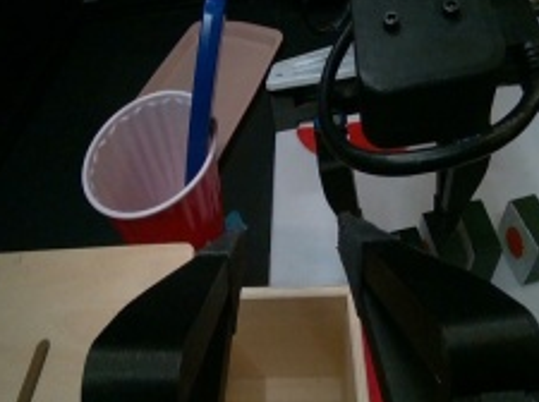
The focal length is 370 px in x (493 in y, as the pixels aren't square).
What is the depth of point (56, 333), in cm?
18.2
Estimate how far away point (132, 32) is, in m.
0.55
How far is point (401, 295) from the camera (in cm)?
9.0
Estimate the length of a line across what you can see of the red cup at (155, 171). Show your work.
Real size ≈ 8.6 cm
Edge pixels: (82, 180), (215, 165)
Apparent size = √((215 - 82)² + (180 - 165)²) = 134 px
